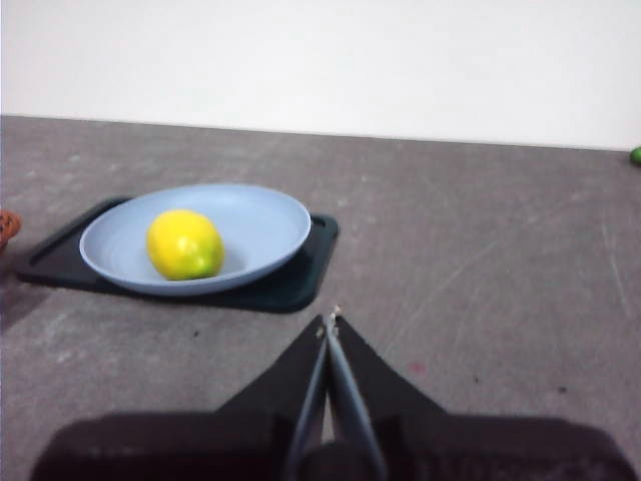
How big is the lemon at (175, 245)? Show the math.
Real span ≈ 5.8 cm
Opposite edges: (146, 245), (222, 245)
Span in the image = 222 - 146 = 76 px
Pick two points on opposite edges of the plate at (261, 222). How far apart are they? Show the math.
Real span ≈ 19.1 cm
Opposite edges: (82, 257), (310, 222)
Span in the image = sqrt((310 - 82)^2 + (257 - 222)^2) = 231 px
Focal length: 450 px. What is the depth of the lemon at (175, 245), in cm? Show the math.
Distance from the camera = focal length * real span / span in the image = 450 * 5.8 / 76 = 34.3 cm
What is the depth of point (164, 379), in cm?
29.5
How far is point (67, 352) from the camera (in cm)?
31.5
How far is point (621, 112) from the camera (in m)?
0.70
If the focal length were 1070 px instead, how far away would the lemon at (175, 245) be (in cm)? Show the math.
Distance from the camera = focal length * real span / span in the image = 1070 * 5.8 / 76 = 81.7 cm
